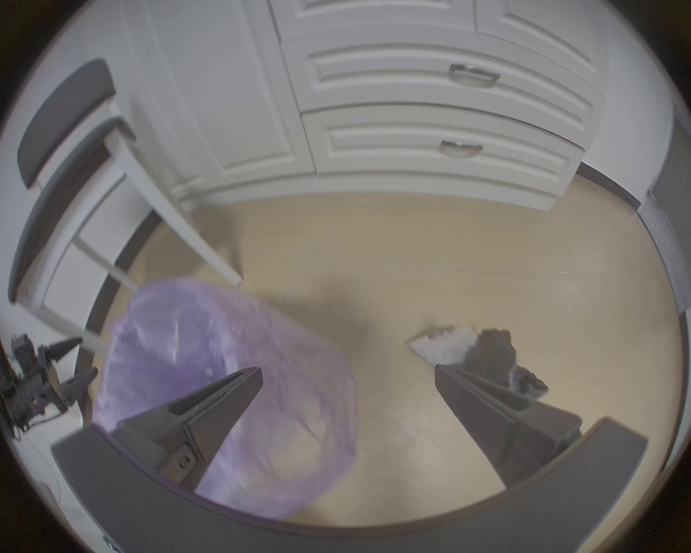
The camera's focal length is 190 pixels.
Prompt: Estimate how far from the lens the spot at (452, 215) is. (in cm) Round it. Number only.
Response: 46

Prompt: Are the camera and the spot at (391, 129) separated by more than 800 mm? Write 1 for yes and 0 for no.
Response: 0

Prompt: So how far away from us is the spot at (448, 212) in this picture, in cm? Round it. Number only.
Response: 47

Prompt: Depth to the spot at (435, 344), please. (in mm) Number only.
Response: 263

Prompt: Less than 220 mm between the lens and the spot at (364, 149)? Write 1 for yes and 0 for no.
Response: 0

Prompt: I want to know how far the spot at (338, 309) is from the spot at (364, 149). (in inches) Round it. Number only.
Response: 16

